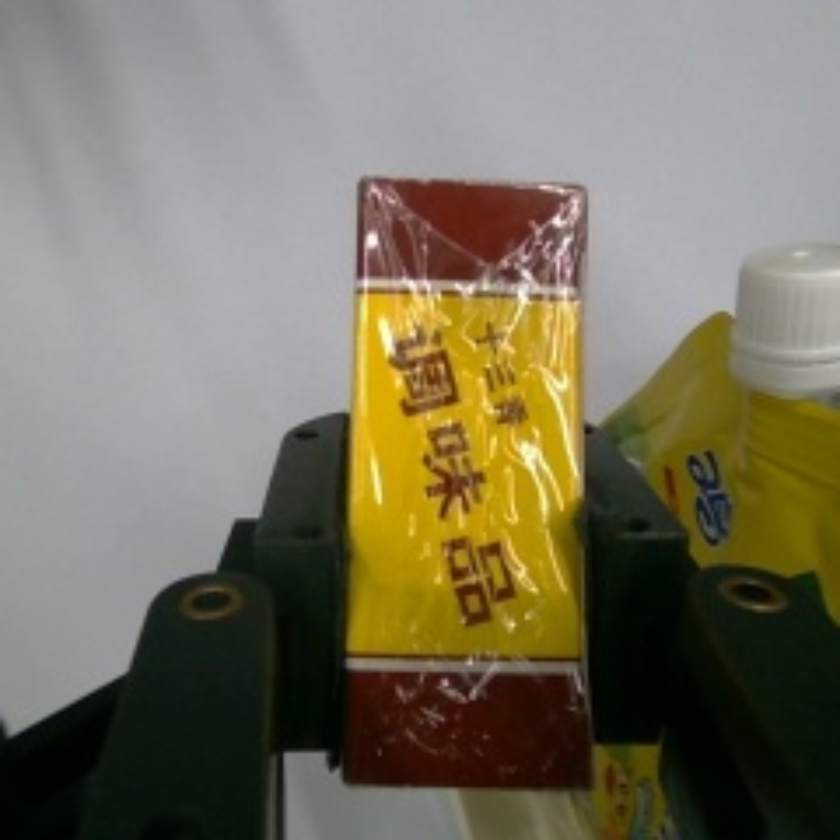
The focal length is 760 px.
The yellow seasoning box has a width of 2.5 cm.
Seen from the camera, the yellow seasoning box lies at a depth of 7.8 cm.
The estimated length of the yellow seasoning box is 6.4 cm.
